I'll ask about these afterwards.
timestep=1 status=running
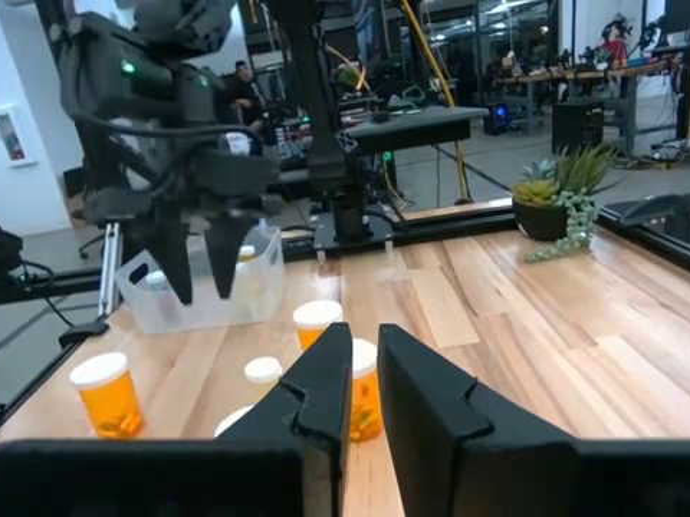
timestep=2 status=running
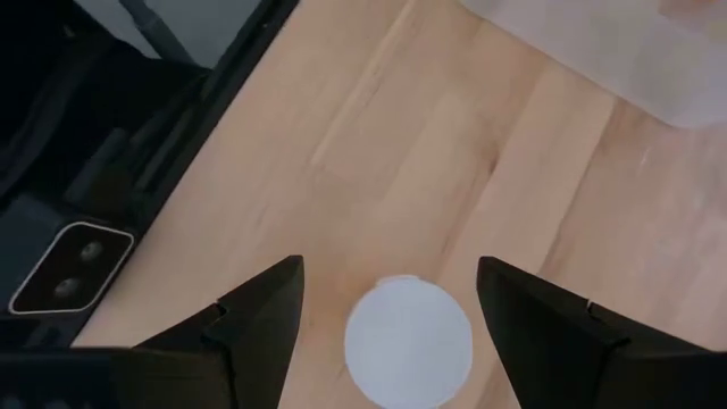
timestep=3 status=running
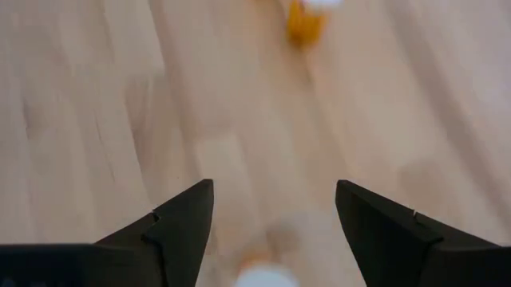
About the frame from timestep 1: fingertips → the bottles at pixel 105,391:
343 millimetres
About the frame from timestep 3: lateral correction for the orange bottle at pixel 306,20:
38 millimetres to the right
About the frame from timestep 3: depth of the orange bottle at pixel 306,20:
241 millimetres
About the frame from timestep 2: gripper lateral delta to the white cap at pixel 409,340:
6 millimetres to the right
